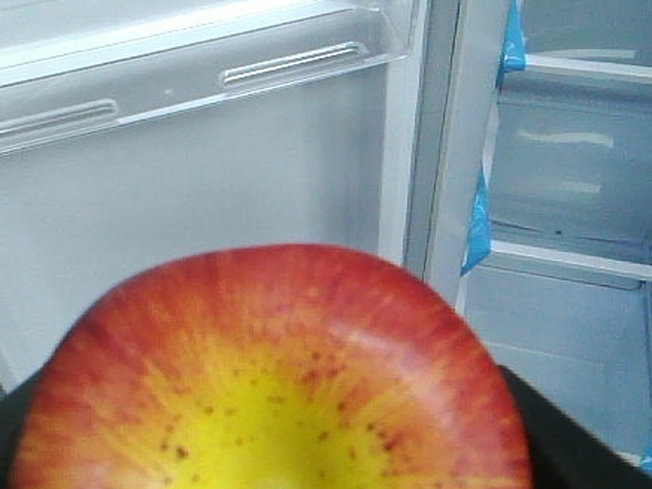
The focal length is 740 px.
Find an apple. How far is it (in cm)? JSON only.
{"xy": [269, 406], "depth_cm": 9.0}
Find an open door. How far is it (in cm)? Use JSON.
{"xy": [179, 210], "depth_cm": 49.9}
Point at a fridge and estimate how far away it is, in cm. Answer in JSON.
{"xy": [581, 330], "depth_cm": 120.6}
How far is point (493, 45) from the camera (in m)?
0.600
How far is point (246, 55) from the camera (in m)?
0.381
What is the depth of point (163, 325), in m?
0.093
